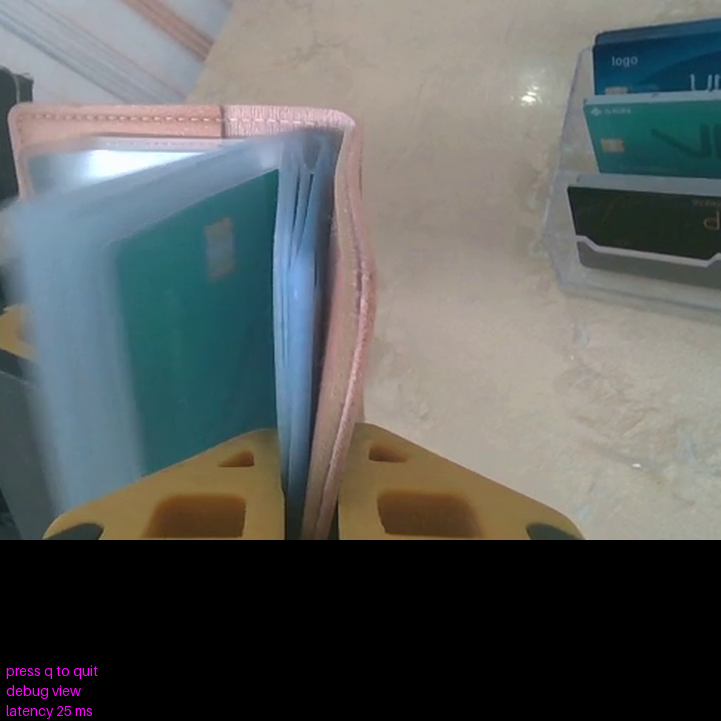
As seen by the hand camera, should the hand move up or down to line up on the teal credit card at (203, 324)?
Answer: Needs to go up.
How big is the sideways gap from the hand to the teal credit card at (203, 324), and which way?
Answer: My estimate is 0.8 inches left.
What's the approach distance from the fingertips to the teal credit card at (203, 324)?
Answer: 0.6 inches.
